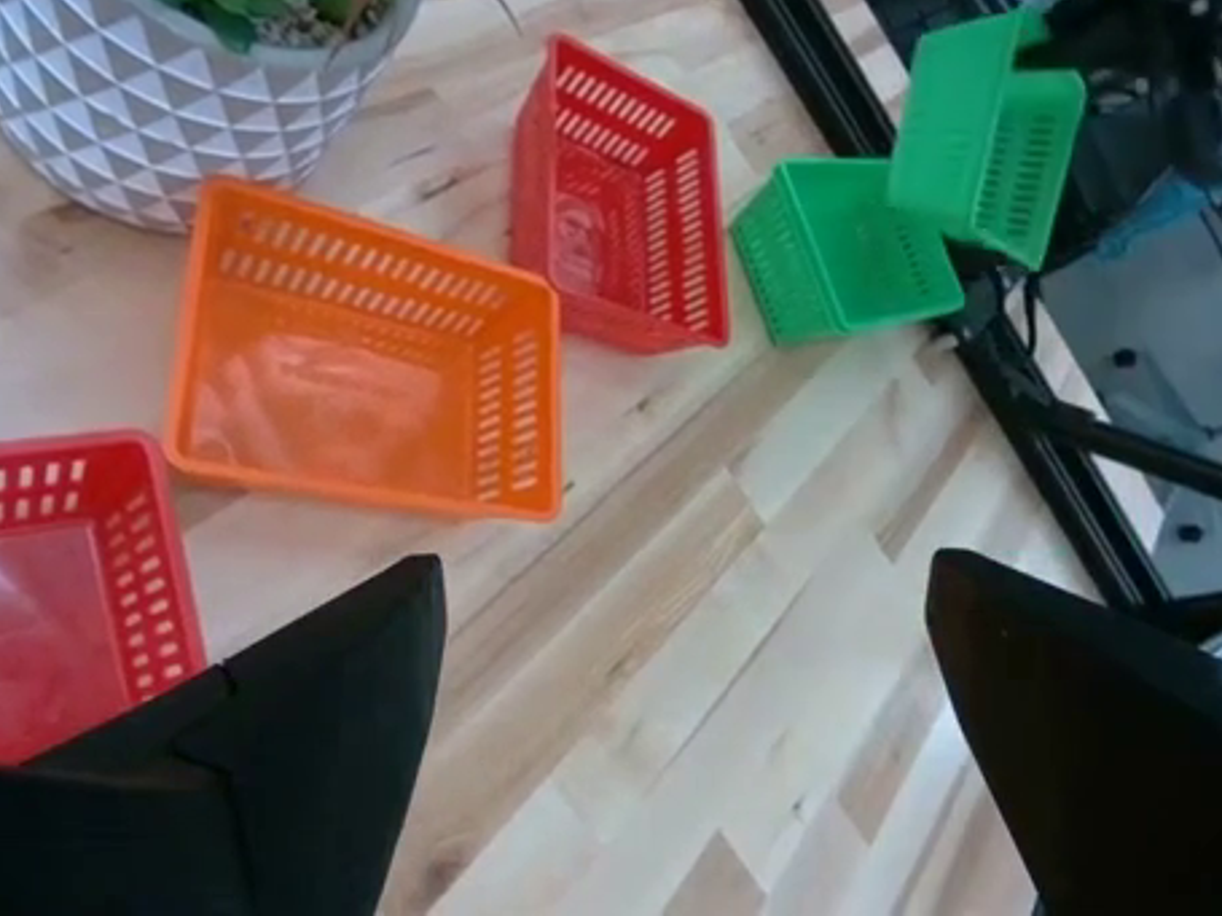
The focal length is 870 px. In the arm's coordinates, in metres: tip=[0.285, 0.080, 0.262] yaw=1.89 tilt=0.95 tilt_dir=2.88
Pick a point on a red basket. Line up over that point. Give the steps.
Red basket: pixel (619, 229)
Where the gripper would land: (173, 732)
Offset right in the image ≈ 0.196 m
Offset up in the image ≈ 0.297 m
Image right, in the arm's axes = (cos(yaw), sin(yaw)) = (cos(1.89), sin(1.89)) = (-0.314, 0.949)
Image up, in the arm's axes = (-sin(yaw), cos(yaw)) = (-0.949, -0.314)
Move = offset right · image right + offset up · image up = 0.196 · (-0.314, 0.949) + 0.297 · (-0.949, -0.314) = (-0.343, 0.093) m
Goal = tip + move = (0.285, 0.080) + (-0.343, 0.093) = (-0.058, 0.173) m
Length of the move = √((-0.343)² + 0.093²) = 0.355 m
Lined up before moving (within 0.02 m)? 0.355 ≥ 0.02, so no
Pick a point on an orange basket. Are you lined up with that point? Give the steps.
Orange basket: pixel (363, 393)
Where the gripper would land: (173, 732)
Offset right in the image ≈ 0.053 m
Offset up in the image ≈ 0.148 m
Image right, in the arm's axes = (cos(yaw), sin(yaw)) = (cos(1.89), sin(1.89)) = (-0.314, 0.949)
Image up, in the arm's axes = (-sin(yaw), cos(yaw)) = (-0.949, -0.314)
Move = offset right · image right + offset up · image up = 0.053 · (-0.314, 0.949) + 0.148 · (-0.949, -0.314) = (-0.157, 0.004) m
Goal = tip + move = (0.285, 0.080) + (-0.157, 0.004) = (0.128, 0.084) m
Length of the move = √((-0.157)² + 0.004²) = 0.157 m
Lined up (within 0.02 m)? 0.157 ≥ 0.02, so no
